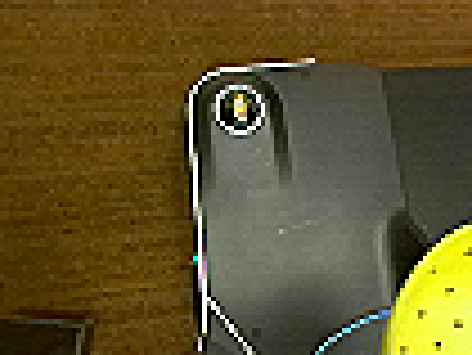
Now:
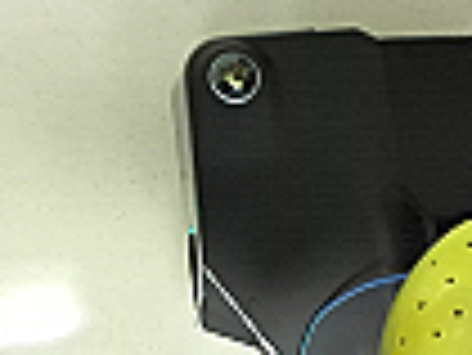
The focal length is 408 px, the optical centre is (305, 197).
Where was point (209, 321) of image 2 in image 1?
[214, 353]
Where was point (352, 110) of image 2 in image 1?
[354, 140]
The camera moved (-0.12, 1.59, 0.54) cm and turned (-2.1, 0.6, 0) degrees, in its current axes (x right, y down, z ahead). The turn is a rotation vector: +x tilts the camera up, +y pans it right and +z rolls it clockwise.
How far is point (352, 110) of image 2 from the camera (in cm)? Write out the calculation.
Match in image 1: (354, 140)
Lens distortion: small
Corrected for the turn = (354, 140) rotated by (2.1, -0.6, 0) degrees = (350, 125)
Disparity in y = 125 - 110 = 15 px
Pixels from centre = 125 - 197 = -72 px
Depth = (focal length × move down - pixels from centre × move ahead) / disparity = (408 × 1.59 - (-72) × 0.54) / 15 = (648.72 - (-38.88)) / 15 = 687.6 / 15 = 45.8 cm
